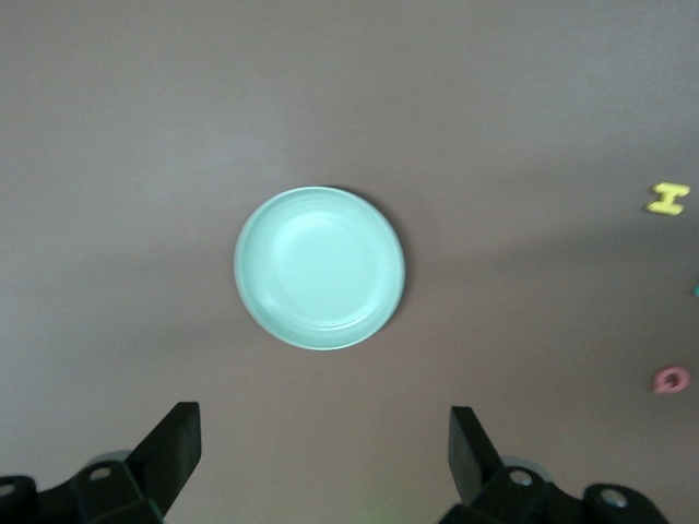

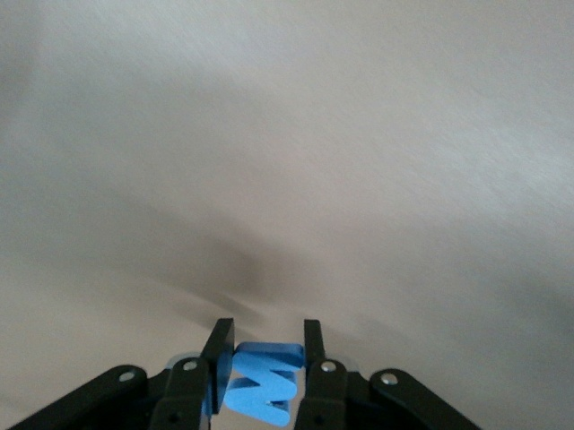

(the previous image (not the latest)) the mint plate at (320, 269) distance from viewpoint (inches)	20
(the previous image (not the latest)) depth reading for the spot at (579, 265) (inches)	19
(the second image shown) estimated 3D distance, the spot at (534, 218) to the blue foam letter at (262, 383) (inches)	6
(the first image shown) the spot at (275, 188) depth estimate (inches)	20
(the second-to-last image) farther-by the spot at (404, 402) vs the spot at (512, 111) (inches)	4
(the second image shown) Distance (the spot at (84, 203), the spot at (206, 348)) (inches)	5
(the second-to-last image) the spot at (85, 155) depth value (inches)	21
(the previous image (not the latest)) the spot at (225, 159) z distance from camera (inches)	20
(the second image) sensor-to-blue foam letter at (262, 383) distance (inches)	6
